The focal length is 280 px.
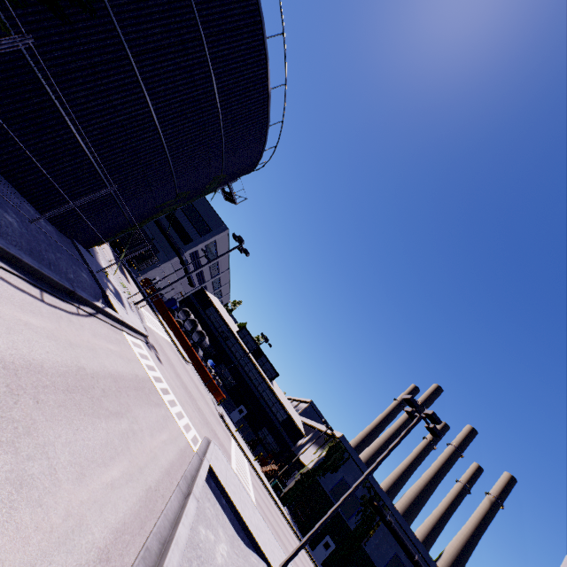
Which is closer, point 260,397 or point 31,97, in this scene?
point 31,97

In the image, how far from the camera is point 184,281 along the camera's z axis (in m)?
50.7

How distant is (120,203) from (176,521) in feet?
45.1

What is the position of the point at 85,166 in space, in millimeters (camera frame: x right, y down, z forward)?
(-8327, -4899, 11922)

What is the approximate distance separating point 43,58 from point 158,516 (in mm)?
14035

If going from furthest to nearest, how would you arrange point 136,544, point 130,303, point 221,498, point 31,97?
point 130,303 → point 221,498 → point 31,97 → point 136,544

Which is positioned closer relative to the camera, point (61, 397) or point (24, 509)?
point (24, 509)

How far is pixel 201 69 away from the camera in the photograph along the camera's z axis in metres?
12.3

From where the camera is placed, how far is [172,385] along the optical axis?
1692 cm

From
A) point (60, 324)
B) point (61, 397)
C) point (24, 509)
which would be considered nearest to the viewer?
point (24, 509)

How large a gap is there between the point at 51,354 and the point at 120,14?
38.5 ft

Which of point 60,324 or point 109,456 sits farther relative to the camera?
point 60,324

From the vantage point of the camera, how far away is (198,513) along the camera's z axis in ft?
29.7

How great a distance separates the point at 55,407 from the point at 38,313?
2830 millimetres

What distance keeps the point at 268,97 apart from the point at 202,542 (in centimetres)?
1863

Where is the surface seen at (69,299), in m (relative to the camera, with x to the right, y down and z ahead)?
(-6.93, 0.53, 9.19)

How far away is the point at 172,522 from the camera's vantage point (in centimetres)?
648

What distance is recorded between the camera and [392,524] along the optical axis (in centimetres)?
3331

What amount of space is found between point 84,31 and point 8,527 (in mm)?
13624

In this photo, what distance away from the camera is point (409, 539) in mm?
34344

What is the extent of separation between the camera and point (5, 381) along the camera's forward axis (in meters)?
4.44

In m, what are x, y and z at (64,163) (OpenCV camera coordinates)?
(-8.79, -4.81, 11.37)

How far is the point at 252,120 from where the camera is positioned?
51.1ft
